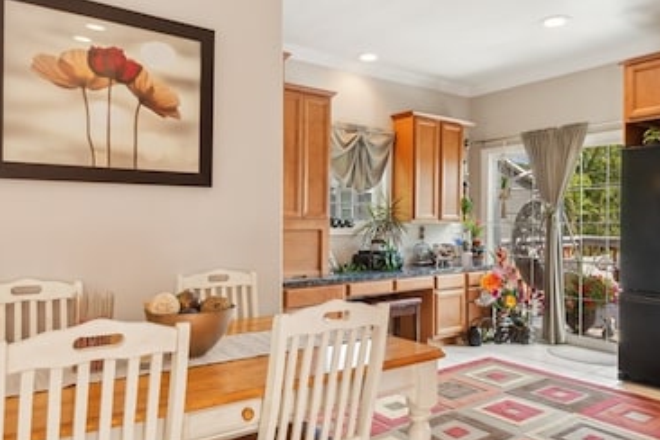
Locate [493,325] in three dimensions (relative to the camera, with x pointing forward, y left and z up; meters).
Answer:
(5.44, -1.71, -1.10)

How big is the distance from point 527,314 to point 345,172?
2357 mm

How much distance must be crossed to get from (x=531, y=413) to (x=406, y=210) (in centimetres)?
248

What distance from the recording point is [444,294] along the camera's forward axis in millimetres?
5206

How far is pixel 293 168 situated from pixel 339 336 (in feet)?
9.83

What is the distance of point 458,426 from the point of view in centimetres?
319

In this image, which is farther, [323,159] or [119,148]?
[323,159]

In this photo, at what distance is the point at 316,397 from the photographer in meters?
1.59

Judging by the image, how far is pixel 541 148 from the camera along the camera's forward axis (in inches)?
211

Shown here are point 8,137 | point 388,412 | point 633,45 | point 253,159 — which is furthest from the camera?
point 633,45

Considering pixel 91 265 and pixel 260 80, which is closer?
pixel 91 265

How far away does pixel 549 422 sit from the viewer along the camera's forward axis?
322 cm

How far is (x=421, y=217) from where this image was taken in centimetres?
541

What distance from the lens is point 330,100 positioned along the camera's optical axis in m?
4.81

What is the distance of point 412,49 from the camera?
497 cm

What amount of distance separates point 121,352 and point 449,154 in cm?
487

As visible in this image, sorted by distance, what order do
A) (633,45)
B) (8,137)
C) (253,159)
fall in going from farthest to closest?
(633,45) → (253,159) → (8,137)

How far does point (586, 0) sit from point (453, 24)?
101 cm

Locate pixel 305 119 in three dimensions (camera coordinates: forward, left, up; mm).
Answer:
(4556, 189, 840)

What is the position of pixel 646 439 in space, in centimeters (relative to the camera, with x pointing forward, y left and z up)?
(295, -183, -127)

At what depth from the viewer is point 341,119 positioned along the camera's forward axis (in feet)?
17.3

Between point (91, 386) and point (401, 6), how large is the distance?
3401 millimetres

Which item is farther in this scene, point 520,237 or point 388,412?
point 520,237
